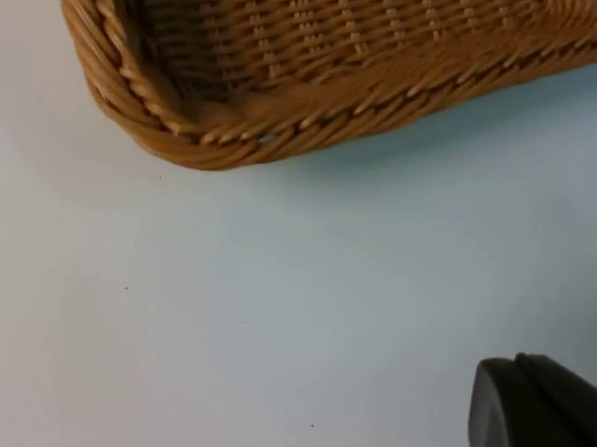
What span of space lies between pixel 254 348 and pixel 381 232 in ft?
0.282

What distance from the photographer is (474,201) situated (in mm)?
310

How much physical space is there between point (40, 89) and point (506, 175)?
237 millimetres

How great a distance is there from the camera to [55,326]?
22.8 cm

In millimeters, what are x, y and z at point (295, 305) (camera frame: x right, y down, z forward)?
(-3, 34, 267)

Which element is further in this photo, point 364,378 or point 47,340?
point 364,378

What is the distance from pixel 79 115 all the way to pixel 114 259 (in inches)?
2.41

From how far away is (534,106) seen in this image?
0.331 metres

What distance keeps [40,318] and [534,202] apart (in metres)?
0.259

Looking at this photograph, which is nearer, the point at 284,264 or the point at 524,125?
the point at 284,264

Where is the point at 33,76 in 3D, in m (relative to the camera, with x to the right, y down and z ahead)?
(-0.108, -0.063, 0.232)

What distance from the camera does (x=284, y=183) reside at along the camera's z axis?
270 millimetres

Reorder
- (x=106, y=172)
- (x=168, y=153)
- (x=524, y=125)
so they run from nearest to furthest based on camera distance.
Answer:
(x=168, y=153)
(x=106, y=172)
(x=524, y=125)

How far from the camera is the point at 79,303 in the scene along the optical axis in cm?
23.2

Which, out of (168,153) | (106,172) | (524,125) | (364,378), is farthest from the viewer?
(524,125)

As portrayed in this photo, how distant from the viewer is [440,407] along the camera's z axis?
292 millimetres

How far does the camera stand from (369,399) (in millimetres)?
278

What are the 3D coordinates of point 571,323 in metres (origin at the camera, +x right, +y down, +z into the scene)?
(0.153, 0.051, 0.328)

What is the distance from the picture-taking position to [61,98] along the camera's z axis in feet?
0.775

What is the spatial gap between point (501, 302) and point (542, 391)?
221mm

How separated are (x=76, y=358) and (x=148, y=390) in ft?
0.107

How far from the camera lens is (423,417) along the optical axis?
0.944 feet
